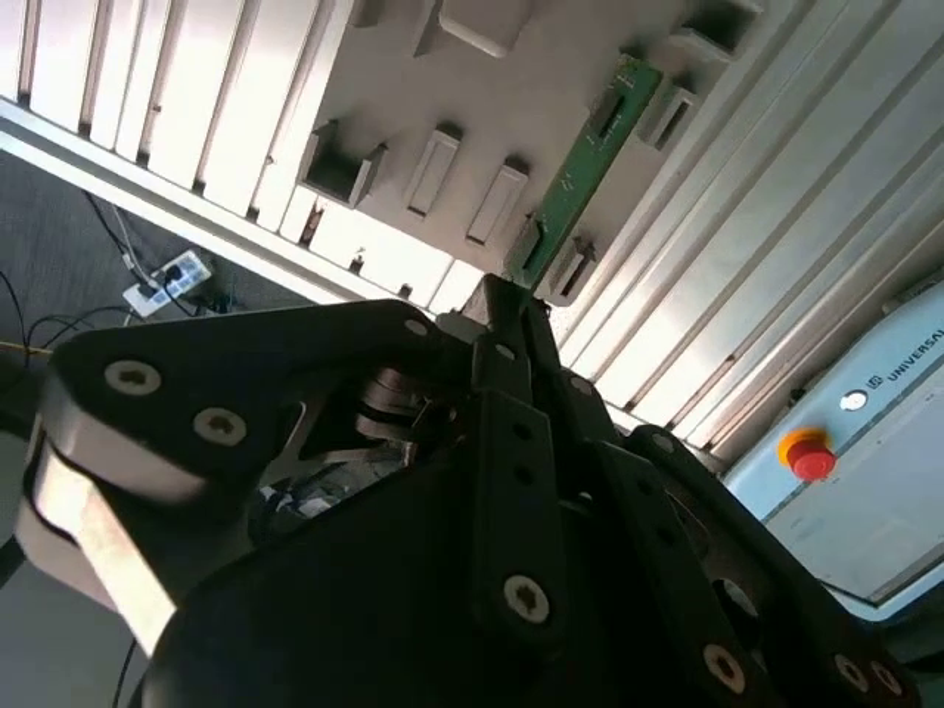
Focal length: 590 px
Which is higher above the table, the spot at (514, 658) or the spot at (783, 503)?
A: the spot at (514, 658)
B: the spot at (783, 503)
A
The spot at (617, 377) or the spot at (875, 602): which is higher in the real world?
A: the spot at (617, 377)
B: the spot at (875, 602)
B
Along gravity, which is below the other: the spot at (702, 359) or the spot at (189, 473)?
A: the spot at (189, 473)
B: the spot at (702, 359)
B
